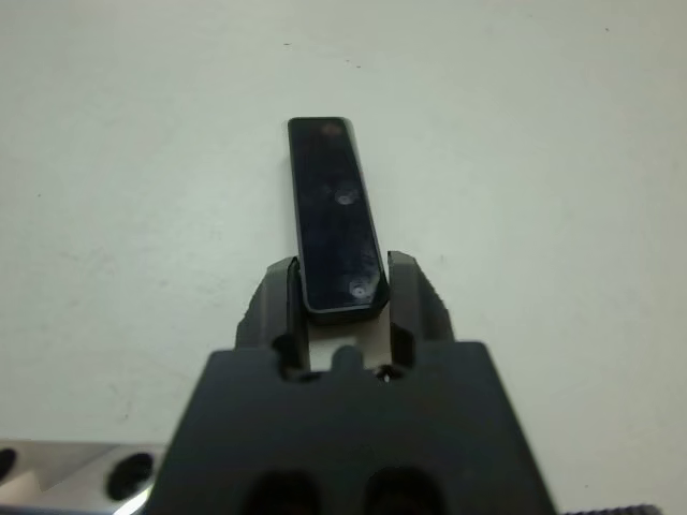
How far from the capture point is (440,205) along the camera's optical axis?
14.3cm

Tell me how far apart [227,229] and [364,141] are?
0.259 feet

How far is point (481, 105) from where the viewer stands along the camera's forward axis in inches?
7.06

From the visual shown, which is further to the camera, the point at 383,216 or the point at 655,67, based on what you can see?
the point at 655,67

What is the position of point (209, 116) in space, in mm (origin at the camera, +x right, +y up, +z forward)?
(-71, 77, 155)

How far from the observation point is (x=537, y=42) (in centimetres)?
22.1

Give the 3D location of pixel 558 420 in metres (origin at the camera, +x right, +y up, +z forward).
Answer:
(0.071, -0.050, 0.110)

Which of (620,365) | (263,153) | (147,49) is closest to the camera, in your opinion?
(620,365)

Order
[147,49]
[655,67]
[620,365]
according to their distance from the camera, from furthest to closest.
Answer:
[655,67], [147,49], [620,365]

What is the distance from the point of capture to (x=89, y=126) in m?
0.15

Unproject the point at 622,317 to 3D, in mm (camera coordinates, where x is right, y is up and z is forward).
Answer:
(110, -17, 129)

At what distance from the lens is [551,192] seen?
15.4 centimetres

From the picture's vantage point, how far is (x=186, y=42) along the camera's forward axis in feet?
0.59

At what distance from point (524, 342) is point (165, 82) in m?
0.21

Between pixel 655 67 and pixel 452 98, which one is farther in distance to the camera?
pixel 655 67

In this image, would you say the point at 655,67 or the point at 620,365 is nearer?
the point at 620,365

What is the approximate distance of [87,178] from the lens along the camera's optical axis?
13.4 centimetres

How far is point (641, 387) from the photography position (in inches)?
4.64

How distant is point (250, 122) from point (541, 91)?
172mm

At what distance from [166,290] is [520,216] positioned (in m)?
0.15

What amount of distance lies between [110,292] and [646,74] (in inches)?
13.73

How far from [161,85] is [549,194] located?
0.662 feet

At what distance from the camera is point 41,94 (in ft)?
0.50
